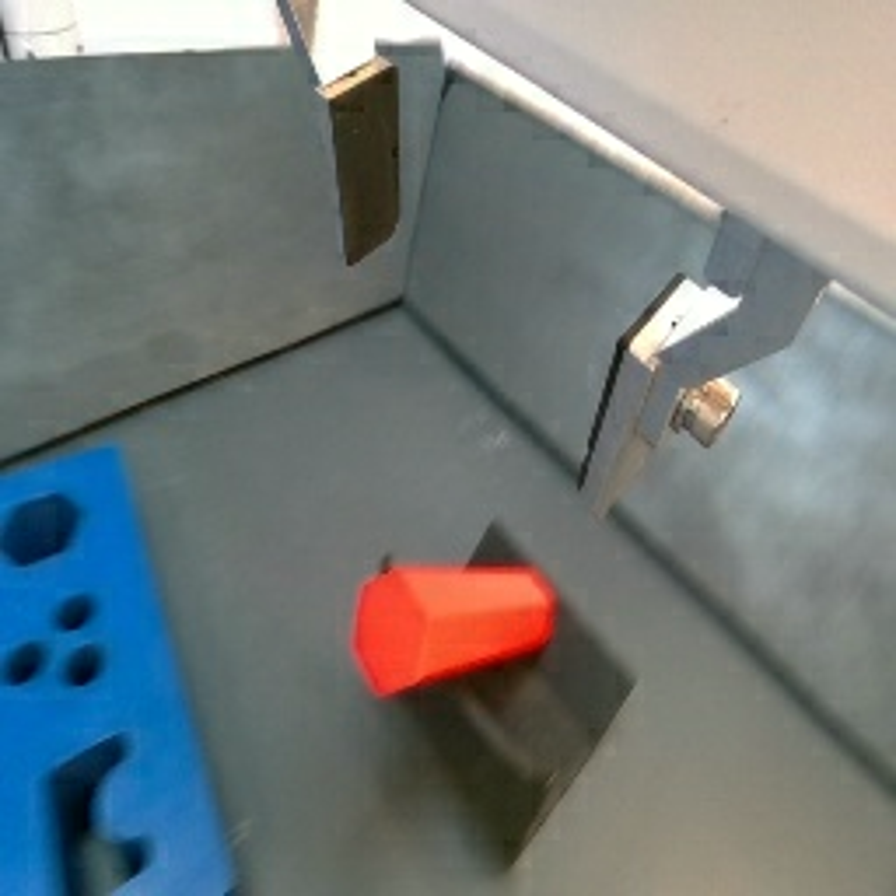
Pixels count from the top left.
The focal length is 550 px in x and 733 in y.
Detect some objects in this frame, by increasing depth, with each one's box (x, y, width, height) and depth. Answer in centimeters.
1. red hexagonal peg: [354, 567, 202, 129], 22.7 cm
2. blue shape sorter board: [0, 448, 234, 448], 25.5 cm

